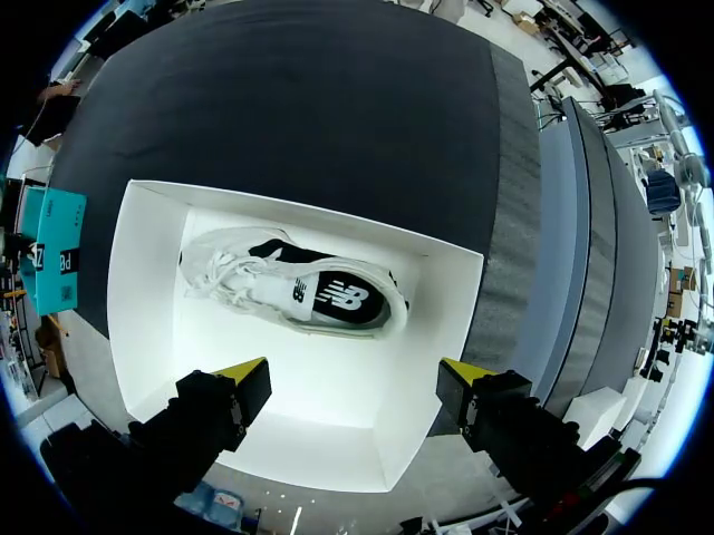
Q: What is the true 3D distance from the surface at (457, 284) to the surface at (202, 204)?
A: 0.335 m
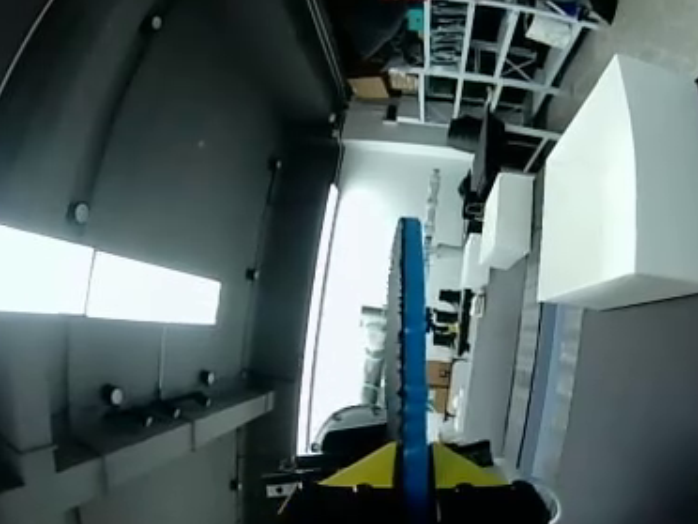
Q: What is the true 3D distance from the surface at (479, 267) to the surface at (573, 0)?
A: 2.272 m
